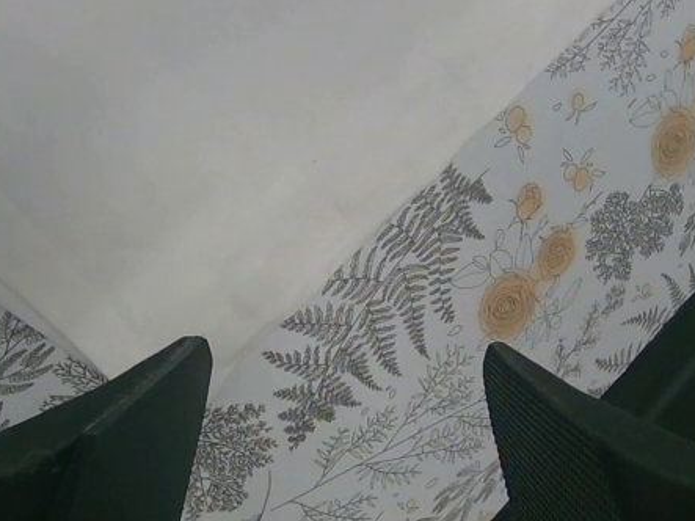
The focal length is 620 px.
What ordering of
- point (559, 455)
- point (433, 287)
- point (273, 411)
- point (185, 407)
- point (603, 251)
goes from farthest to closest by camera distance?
point (603, 251), point (433, 287), point (273, 411), point (185, 407), point (559, 455)

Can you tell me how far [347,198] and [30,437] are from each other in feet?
0.646

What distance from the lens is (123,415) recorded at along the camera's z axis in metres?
0.096

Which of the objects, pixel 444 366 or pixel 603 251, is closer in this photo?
pixel 444 366

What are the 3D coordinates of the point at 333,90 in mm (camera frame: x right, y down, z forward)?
(-6, -70, 254)

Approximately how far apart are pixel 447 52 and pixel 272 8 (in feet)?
0.277

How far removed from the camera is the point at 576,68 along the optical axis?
0.315 m

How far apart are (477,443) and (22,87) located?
284mm

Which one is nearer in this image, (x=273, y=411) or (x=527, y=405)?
(x=527, y=405)

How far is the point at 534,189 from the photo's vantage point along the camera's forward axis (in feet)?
1.053

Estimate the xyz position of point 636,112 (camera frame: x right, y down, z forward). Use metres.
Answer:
(0.161, -0.083, 0.344)

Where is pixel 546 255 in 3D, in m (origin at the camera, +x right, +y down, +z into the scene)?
(0.109, -0.003, 0.338)

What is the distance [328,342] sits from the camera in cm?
28.4

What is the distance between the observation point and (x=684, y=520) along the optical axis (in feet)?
0.195

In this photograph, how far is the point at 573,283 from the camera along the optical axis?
0.355m

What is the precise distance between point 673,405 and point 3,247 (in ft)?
1.429

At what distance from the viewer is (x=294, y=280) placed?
26.7 cm

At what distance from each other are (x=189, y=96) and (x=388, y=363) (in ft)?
0.511

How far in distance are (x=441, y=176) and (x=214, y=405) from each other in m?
0.147

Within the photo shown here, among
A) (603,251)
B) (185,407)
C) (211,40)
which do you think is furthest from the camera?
(603,251)

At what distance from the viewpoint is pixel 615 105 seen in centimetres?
33.5

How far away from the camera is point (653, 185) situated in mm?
367

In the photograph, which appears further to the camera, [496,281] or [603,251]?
[603,251]
